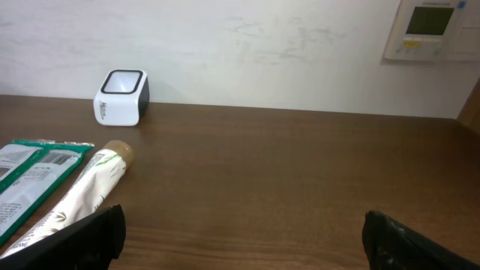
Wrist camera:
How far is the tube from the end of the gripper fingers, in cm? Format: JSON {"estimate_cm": 26.3}
